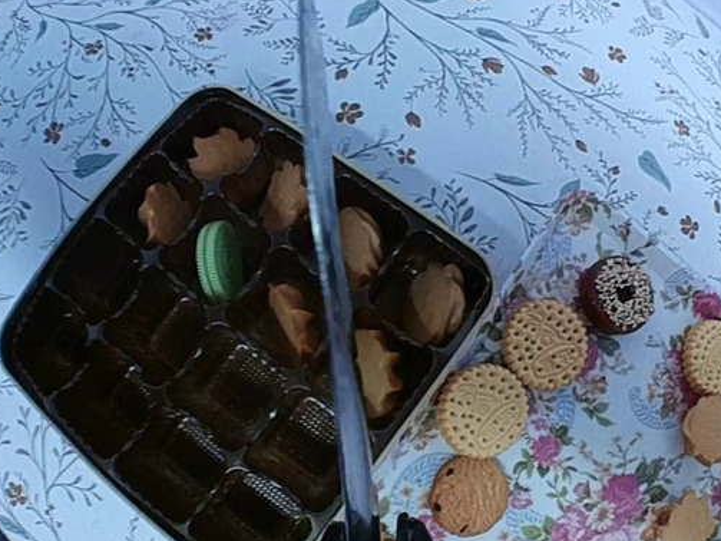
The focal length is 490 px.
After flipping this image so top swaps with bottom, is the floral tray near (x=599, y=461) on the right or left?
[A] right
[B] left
[A]
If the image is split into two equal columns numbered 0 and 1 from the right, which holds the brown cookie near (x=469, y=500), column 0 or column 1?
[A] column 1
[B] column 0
[B]
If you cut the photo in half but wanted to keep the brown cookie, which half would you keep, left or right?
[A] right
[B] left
[A]
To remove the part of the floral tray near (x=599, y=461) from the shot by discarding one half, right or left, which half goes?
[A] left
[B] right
[B]
